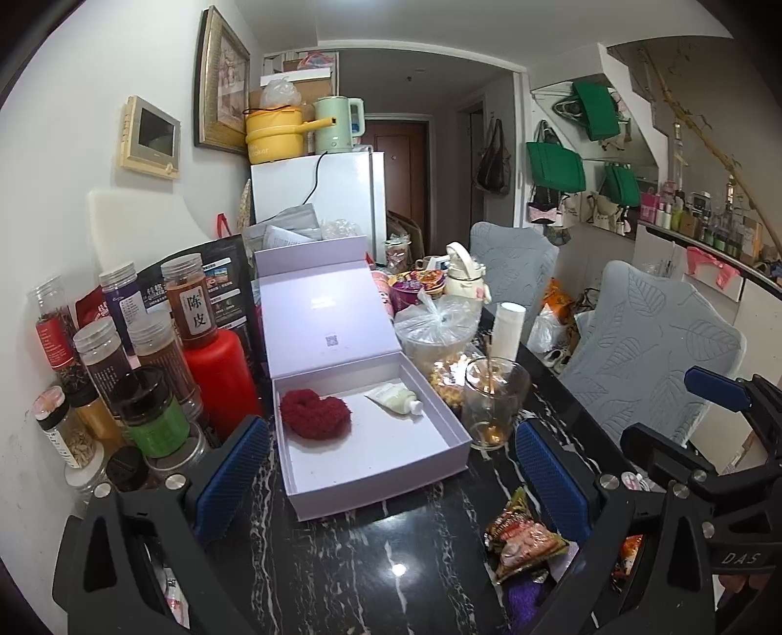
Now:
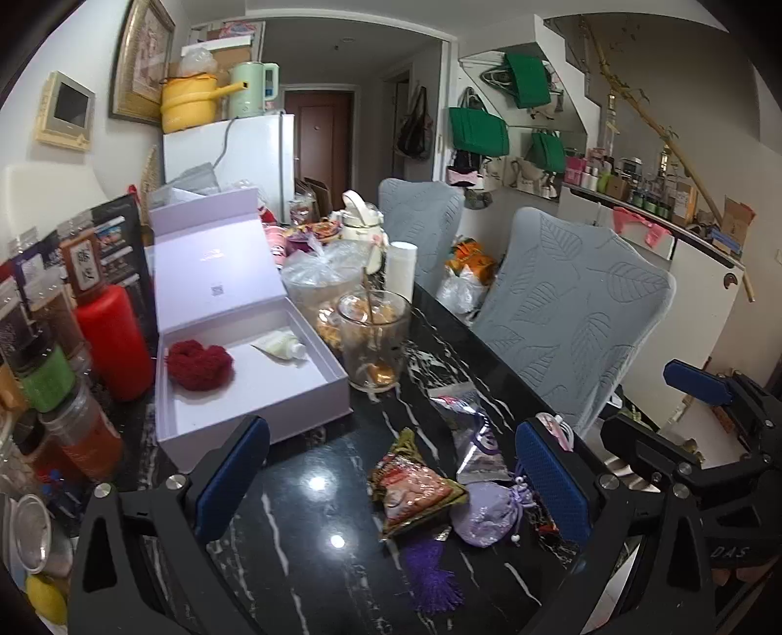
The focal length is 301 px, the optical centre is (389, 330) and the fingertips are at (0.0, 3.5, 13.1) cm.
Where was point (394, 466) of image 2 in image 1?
[512, 523]
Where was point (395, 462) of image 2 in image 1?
[512, 519]
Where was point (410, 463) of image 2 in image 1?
[525, 520]
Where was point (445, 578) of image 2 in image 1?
[536, 612]
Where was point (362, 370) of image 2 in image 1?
[474, 428]
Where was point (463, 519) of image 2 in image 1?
[559, 565]
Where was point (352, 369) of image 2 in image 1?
[470, 430]
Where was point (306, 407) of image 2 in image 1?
[430, 466]
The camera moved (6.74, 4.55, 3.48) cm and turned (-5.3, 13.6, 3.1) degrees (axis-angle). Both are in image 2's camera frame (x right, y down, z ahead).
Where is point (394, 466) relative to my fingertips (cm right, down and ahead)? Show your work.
In image 1: (512, 523)
Lens distortion: too large to triangulate
Depth ≈ 24.2 cm
Right of the camera ≈ 0.5 cm
Down from the camera ≈ 11.8 cm
From the fingertips = (right, down, depth) − fingertips = (0.5, 11.8, 24.2) − (0.0, 3.5, 13.1) = (0.5, 8.3, 11.1) cm
Would closing now pinch that exact spot? no
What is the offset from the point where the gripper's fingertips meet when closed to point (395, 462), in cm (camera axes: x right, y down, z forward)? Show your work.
In image 1: (512, 519)
Lens distortion: too large to triangulate
Depth ≈ 24.7 cm
Right of the camera ≈ 0.5 cm
Down from the camera ≈ 11.7 cm
From the fingertips = (right, down, depth) − fingertips = (0.5, 11.7, 24.7) − (0.0, 3.5, 13.1) = (0.5, 8.2, 11.6) cm
Would closing now pinch that exact spot? no
